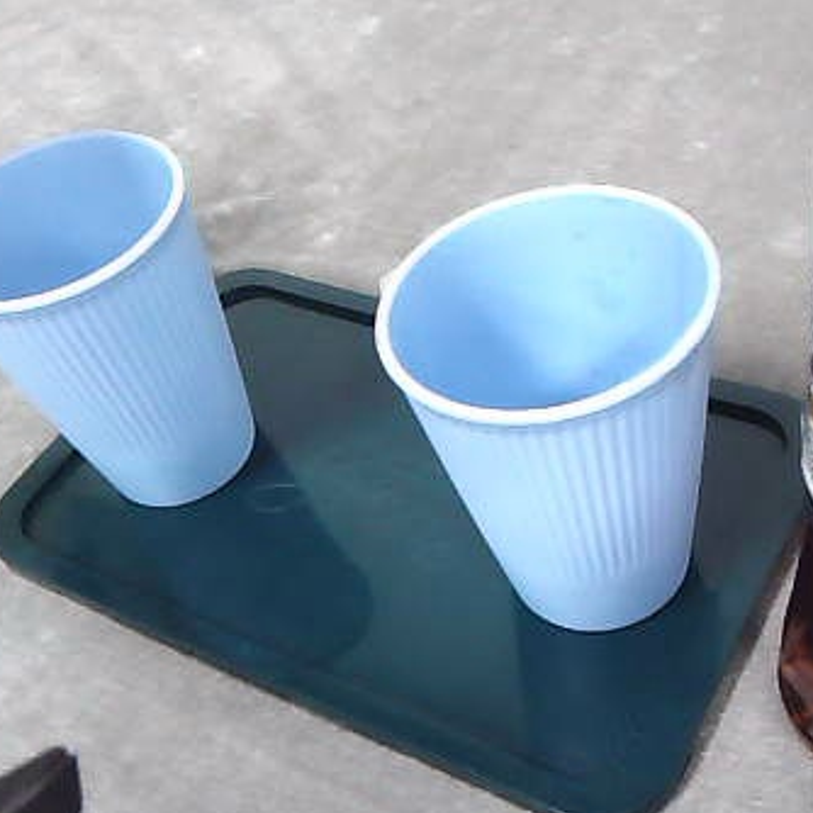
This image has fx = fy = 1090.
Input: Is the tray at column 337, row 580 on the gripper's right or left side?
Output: Left
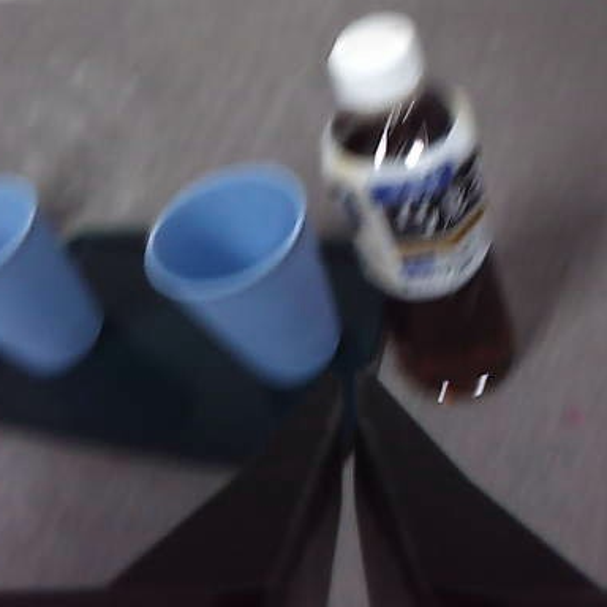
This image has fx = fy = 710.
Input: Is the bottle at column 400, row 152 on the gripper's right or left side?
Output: Right
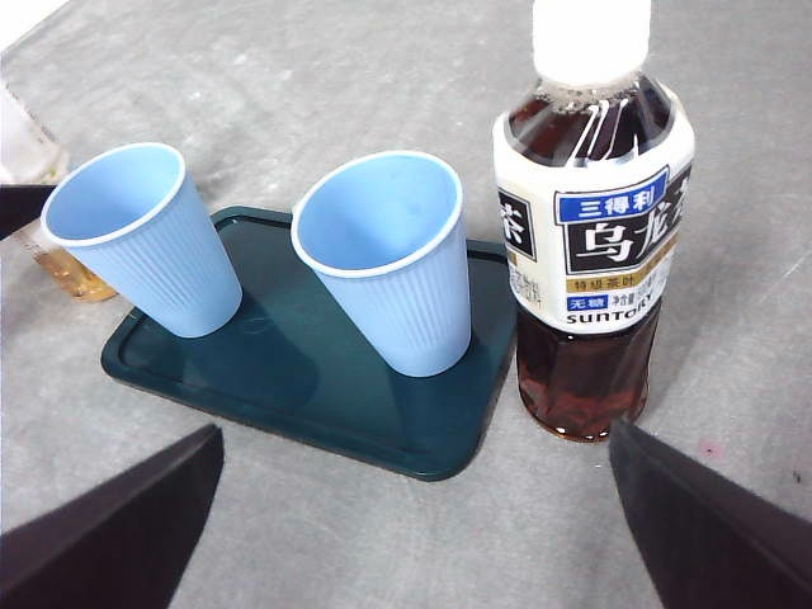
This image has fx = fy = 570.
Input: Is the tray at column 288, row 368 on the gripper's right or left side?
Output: Left
